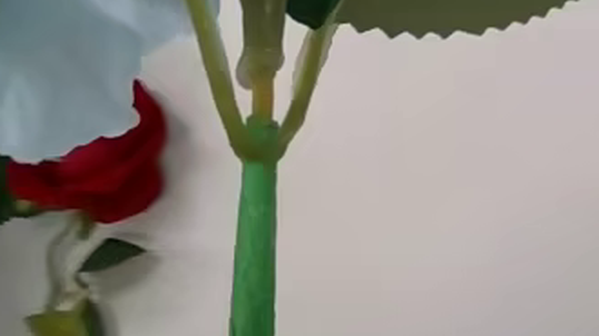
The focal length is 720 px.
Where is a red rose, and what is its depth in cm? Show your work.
Position in the image: (120, 177)
Endpoints: (44, 207), (166, 129)
Size in the image = sqrt((166 - 44)**2 + (207 - 129)**2) = 145 px
Physical size ~ 8.1 cm
Distance = focal length * physical size / size in the image = 720 * 8.1 / 145 = 40.2 cm
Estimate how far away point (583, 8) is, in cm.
33.2
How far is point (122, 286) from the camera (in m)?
0.43
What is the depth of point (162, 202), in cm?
42.5
